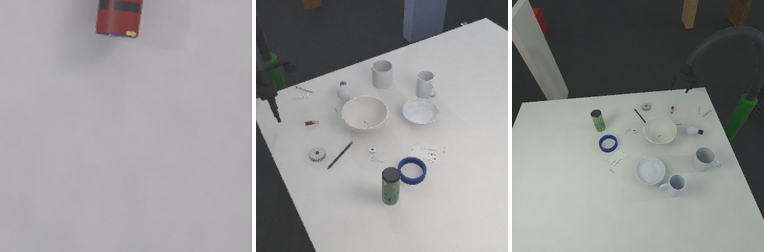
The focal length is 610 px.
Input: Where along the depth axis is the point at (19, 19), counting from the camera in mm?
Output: 202
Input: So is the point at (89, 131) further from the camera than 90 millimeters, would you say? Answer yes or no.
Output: Yes.
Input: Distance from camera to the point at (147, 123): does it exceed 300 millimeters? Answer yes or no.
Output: No.
